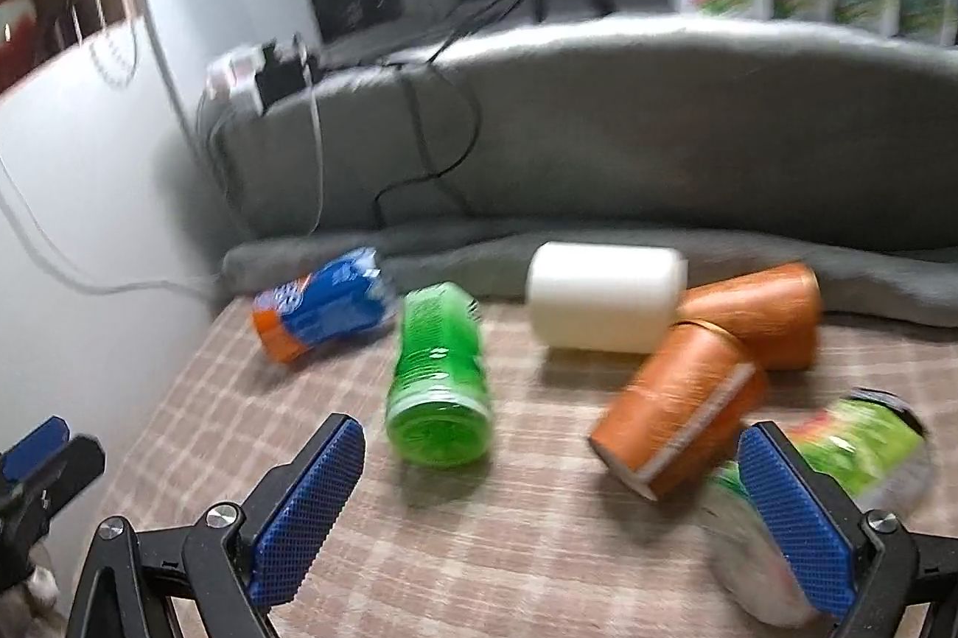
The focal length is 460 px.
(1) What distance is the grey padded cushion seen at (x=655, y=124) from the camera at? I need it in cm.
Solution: 30.0 cm
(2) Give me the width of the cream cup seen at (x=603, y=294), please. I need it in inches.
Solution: 3.8 in
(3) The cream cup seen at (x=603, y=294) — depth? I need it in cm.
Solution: 27.8 cm
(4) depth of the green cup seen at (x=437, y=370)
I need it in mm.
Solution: 251 mm
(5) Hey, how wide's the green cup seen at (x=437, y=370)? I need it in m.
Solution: 0.056 m
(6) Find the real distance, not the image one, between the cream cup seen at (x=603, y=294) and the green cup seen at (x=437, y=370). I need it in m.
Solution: 0.109 m
